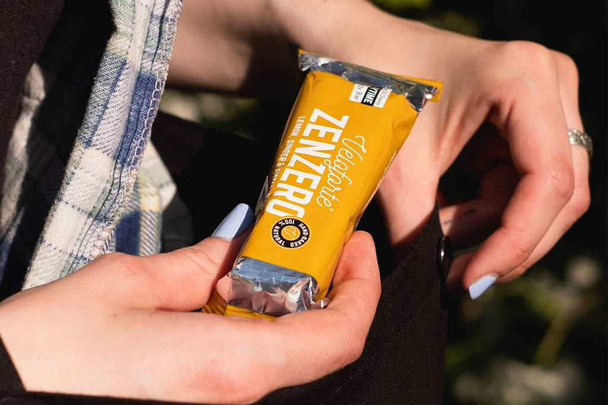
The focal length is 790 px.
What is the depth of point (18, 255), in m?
0.35
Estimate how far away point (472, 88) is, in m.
0.37
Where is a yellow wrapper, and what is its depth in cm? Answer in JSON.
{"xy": [320, 184], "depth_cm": 29.0}
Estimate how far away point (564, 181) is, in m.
0.36
